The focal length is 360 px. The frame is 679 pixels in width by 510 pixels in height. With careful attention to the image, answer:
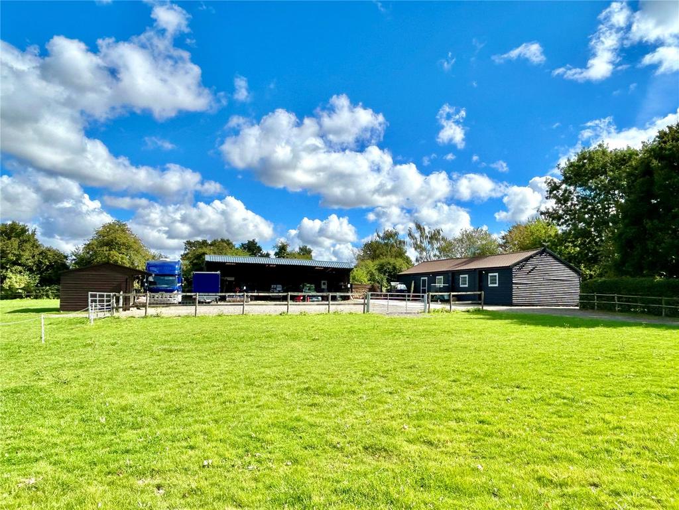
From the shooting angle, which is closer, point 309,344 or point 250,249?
point 309,344

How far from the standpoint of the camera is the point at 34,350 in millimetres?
9047

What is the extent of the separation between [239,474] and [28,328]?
14.9 metres

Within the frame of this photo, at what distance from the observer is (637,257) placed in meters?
24.0

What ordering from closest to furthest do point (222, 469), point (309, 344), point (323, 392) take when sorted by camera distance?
point (222, 469) < point (323, 392) < point (309, 344)

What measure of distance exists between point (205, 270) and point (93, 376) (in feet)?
96.4

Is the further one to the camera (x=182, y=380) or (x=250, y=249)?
(x=250, y=249)

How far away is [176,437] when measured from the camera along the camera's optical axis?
13.2 ft

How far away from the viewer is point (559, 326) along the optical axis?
1327cm

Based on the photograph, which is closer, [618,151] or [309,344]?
[309,344]

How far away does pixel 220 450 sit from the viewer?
3.72 meters

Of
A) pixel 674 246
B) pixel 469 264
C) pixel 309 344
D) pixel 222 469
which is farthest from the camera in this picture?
pixel 469 264

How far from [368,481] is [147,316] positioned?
1560 cm

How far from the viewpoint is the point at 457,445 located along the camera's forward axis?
3750 millimetres

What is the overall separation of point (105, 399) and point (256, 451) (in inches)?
120

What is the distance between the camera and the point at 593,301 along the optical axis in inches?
861

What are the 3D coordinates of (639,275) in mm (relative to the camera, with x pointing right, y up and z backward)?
(20267, -1366, -24172)

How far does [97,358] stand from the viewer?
806cm

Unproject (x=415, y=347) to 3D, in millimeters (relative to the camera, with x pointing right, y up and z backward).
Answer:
(1918, -2336, -9039)

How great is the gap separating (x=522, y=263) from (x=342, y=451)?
28.9 metres

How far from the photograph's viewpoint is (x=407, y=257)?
65062mm

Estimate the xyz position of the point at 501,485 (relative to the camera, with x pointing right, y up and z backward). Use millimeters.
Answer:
(1379, -1954, -3043)

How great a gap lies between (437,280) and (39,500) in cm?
3575
